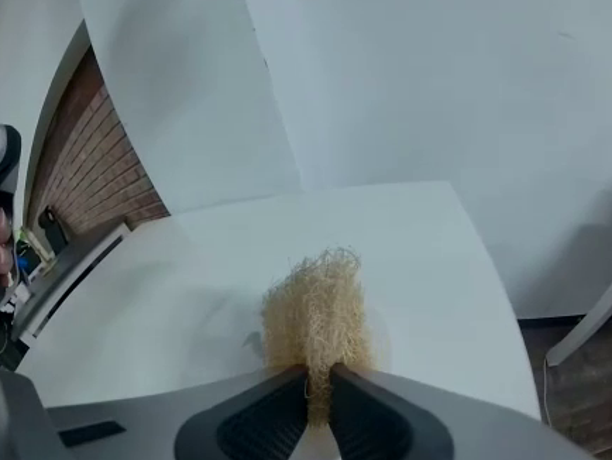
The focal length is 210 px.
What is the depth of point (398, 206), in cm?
25.8
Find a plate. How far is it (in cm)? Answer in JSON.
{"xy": [384, 342], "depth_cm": 14.2}
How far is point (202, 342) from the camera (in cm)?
18.0
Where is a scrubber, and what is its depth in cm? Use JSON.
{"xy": [315, 311], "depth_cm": 9.9}
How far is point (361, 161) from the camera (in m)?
0.450
